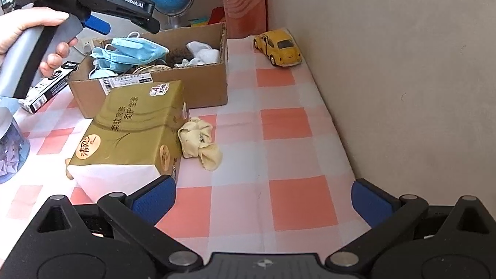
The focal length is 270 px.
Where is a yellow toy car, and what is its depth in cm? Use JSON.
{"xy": [277, 43], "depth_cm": 43.0}
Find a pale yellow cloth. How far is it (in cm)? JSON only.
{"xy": [197, 143], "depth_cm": 27.1}
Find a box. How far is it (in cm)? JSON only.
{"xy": [205, 83], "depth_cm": 33.2}
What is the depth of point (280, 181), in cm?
25.6
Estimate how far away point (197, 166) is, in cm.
27.6
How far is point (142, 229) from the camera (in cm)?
6.5
